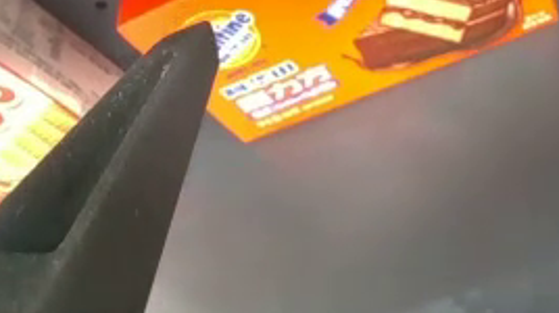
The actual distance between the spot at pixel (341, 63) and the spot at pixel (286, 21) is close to 38 mm.
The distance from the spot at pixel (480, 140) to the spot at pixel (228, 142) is 140 mm.
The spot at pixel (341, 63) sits 325 mm from the camera.
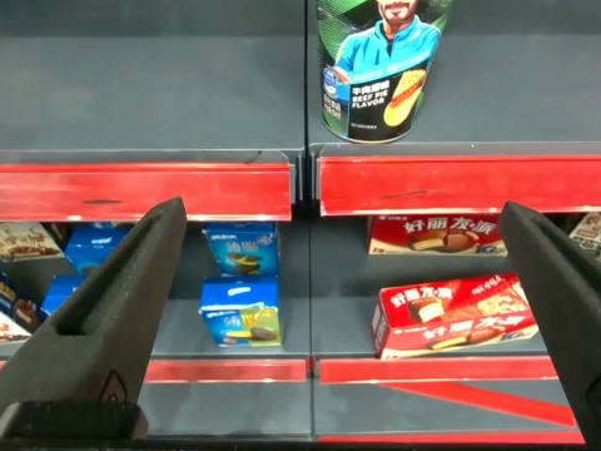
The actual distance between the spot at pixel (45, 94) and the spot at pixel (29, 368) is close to 295 mm.
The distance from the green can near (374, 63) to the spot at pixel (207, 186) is 135 mm.
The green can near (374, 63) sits 237 mm from the camera.
